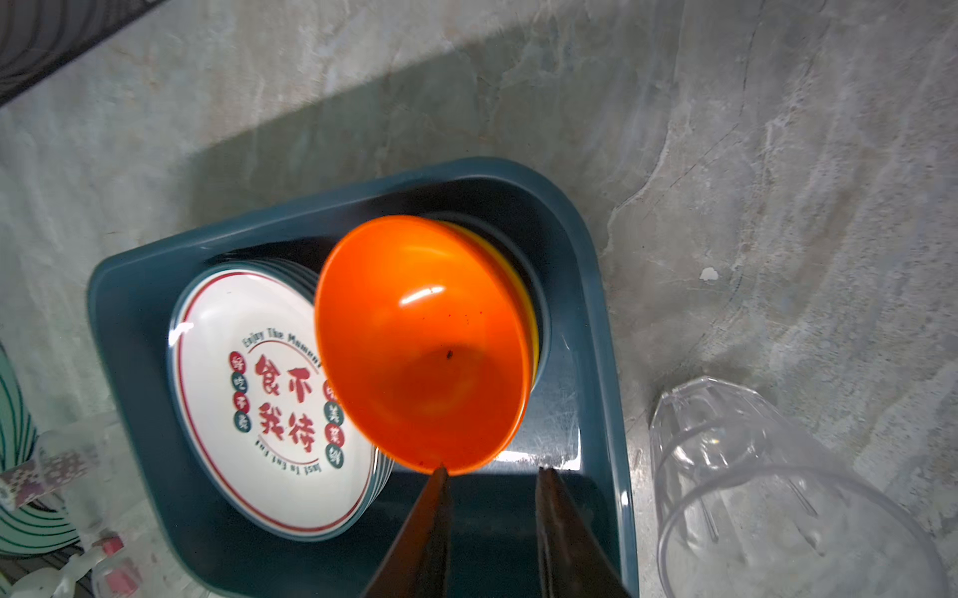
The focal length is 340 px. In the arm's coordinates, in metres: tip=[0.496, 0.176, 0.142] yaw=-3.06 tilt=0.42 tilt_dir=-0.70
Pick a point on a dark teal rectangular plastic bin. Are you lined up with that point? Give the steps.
Dark teal rectangular plastic bin: pixel (570, 437)
Going straight down, the gripper lands at: (520, 411)
Offset right in the image ≈ 0.014 m
Offset up in the image ≈ -0.060 m
Image right, in the arm's axes = (cos(yaw), sin(yaw)) = (cos(-3.06), sin(-3.06)) = (-0.997, -0.082)
Image up, in the arm's axes = (-sin(yaw), cos(yaw)) = (0.082, -0.997)
Move = offset right × image right + offset up × image up = 0.014 × (-0.997, -0.082) + (-0.060) × (0.082, -0.997) = (-0.019, 0.059) m
Target = tip + move = (0.496, 0.176) + (-0.019, 0.059) = (0.477, 0.235) m
Distance to move = √((-0.019)² + 0.059²) = 0.062 m
Lined up (within 0.02 m)? 0.062 ≥ 0.02, so no
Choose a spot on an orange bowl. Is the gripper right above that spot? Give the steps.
Orange bowl: pixel (424, 339)
Going straight down, the gripper lands at: (520, 411)
Offset right in the image ≈ -0.065 m
Offset up in the image ≈ 0.010 m
Image right, in the arm's axes = (cos(yaw), sin(yaw)) = (cos(-3.06), sin(-3.06)) = (-0.997, -0.082)
Image up, in the arm's axes = (-sin(yaw), cos(yaw)) = (0.082, -0.997)
Move = offset right × image right + offset up × image up = -0.065 × (-0.997, -0.082) + 0.010 × (0.082, -0.997) = (0.066, -0.005) m
Target = tip + move = (0.496, 0.176) + (0.066, -0.005) = (0.562, 0.171) m
Distance to move = √(0.066² + (-0.005)²) = 0.066 m
Lined up (within 0.02 m)? 0.066 ≥ 0.02, so no
